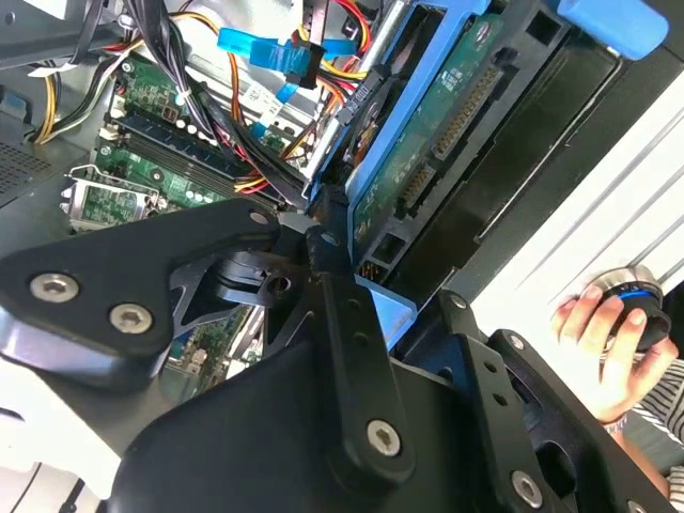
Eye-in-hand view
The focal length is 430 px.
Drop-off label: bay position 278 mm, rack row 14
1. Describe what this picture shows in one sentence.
A black gripper is held over the open inside of a computer, with circuit boards, bundled wires and blue plastic parts, while a person's hand grasps a round knob at the right.
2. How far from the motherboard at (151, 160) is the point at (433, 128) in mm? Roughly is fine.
293 millimeters
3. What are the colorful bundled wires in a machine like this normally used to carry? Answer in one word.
Electricity
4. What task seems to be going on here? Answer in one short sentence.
A robot gripper seems to be working on the inside of an open computer.
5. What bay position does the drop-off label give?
278 mm
